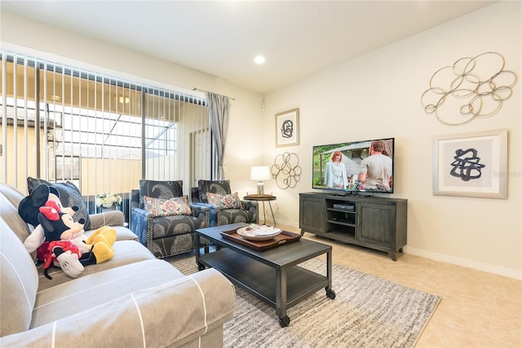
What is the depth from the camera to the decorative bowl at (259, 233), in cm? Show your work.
Opposite edges: (237, 231), (281, 231)
True size parallel to the image plane ≈ 38.5 cm
Size in pixels = 281 − 237 = 44 px
Focal length ≈ 230 px
Distance = focal length × true size / size in pixels = 230 × 38.5 / 44 = 201.2 cm
